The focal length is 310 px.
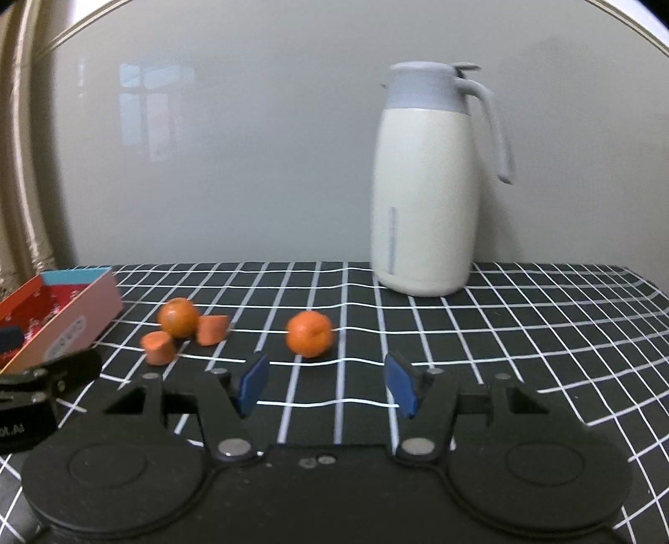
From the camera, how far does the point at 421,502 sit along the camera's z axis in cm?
4.1

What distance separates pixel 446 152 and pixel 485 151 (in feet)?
0.545

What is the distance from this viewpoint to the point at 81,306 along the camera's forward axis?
25.3cm

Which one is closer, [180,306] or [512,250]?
[180,306]

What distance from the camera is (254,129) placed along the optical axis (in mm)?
408

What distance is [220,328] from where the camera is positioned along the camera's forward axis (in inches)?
11.23

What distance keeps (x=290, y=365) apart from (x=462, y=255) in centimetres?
22.1

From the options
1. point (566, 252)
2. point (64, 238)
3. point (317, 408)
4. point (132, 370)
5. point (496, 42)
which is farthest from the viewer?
point (64, 238)

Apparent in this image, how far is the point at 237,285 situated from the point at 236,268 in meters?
0.056

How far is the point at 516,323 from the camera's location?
290mm

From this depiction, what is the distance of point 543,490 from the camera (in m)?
0.036

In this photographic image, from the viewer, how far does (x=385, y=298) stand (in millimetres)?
349

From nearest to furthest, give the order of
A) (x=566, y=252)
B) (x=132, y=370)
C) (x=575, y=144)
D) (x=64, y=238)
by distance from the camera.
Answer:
(x=132, y=370) < (x=575, y=144) < (x=566, y=252) < (x=64, y=238)

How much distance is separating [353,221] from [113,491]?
442 millimetres

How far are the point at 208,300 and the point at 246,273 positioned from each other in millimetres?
80

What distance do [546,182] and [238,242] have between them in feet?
1.670

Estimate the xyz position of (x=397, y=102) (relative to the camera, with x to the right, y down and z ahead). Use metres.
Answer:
(0.073, -0.190, 0.284)

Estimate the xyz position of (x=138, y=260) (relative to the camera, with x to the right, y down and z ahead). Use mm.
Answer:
(-363, -45, 519)

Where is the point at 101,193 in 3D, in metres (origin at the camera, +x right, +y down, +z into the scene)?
(-0.435, -0.174, 0.467)

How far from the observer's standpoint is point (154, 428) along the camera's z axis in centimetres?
5.7

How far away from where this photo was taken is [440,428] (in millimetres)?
61

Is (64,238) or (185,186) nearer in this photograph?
(185,186)

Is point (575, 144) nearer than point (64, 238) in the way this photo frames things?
Yes
